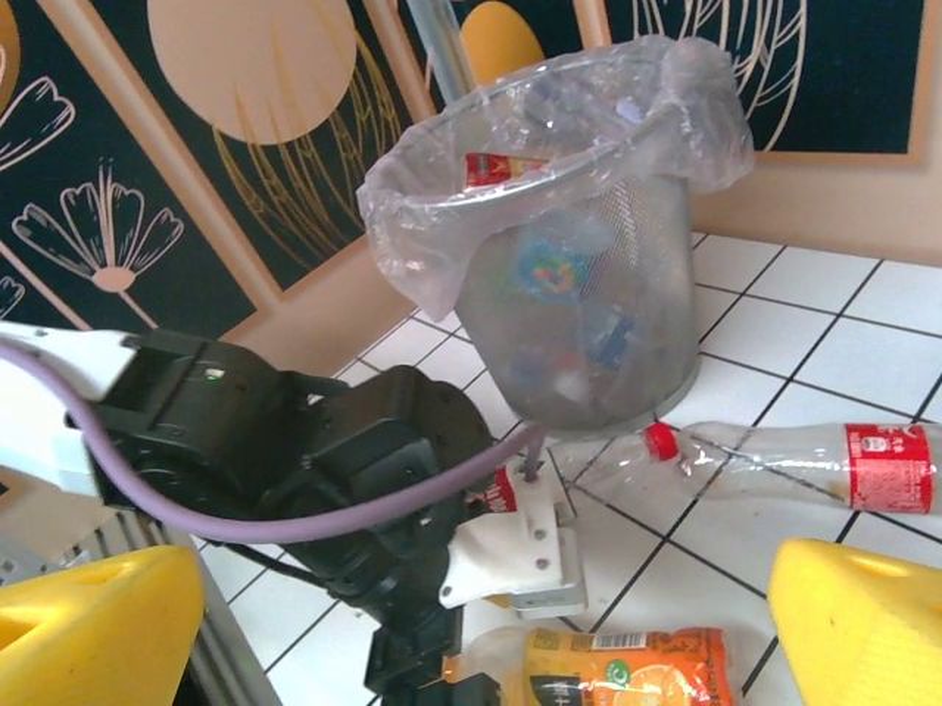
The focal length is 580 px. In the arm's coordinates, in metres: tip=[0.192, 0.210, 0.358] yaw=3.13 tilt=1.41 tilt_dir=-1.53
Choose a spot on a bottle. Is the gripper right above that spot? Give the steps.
Bottle: pixel (858, 466)
Where the gripper would land: below the picture
Offset right in the picture: about 0.174 m
Offset up in the picture: about 0.216 m
Picture right, in the arm's axes = (cos(yaw), sin(yaw)) = (cos(3.13), sin(3.13)) = (-1.000, 0.012)
Picture up, in the arm's axes = (-sin(yaw), cos(yaw)) = (-0.012, -1.000)
Move = offset right * picture right + offset up * picture up = 0.174 * (-1.000, 0.012) + 0.216 * (-0.012, -1.000) = (-0.177, -0.214) m
Target = tip + move = (0.192, 0.210) + (-0.177, -0.214) = (0.015, -0.004) m
Distance to move = sqrt((-0.177)^2 + (-0.214)^2) = 0.278 m
Lined up (within 0.02 m)? 0.278 >= 0.02, so no
